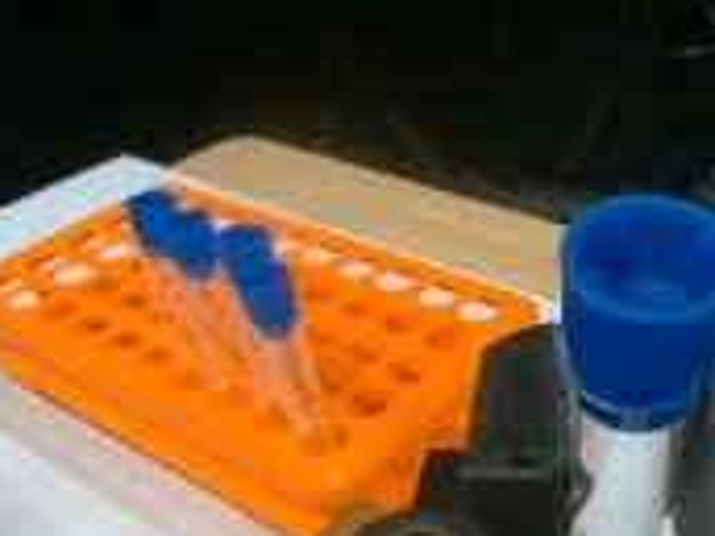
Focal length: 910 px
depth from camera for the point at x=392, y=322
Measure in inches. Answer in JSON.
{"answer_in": 14.5}
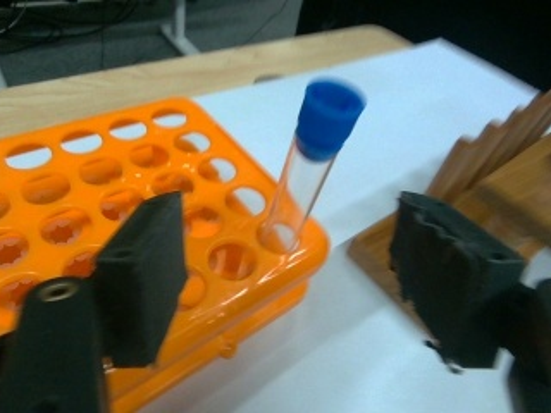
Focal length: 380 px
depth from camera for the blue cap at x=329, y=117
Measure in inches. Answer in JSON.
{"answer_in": 3.8}
